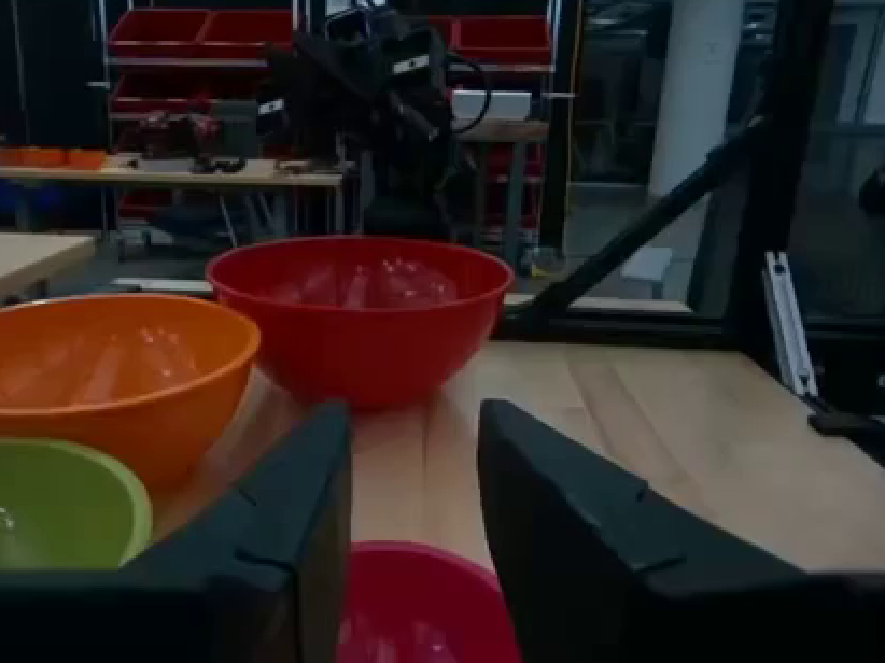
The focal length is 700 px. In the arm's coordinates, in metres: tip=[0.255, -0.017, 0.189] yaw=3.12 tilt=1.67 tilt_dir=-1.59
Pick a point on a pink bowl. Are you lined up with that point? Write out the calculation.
Pink bowl: pixel (414, 621)
Going straight down, the gripper lands: below the picture
Gap right in the picture ≈ 0.019 m
Gap up in the picture ≈ 0.177 m
Picture right, in the arm's axes = (cos(yaw), sin(yaw)) = (cos(3.12), sin(3.12)) = (-1.000, 0.022)
Picture up, in the arm's axes = (-sin(yaw), cos(yaw)) = (-0.022, -1.000)
Move = gap right × picture right + gap up × picture up = 0.019 × (-1.000, 0.022) + 0.177 × (-0.022, -1.000) = (-0.023, -0.177) m
New position = tip + move = (0.255, -0.017) + (-0.023, -0.177) = (0.232, -0.194) m
Distance to move = √((-0.023)² + (-0.177)²) = 0.178 m
Lined up (within 0.02 m)? 0.178 ≥ 0.02, so no
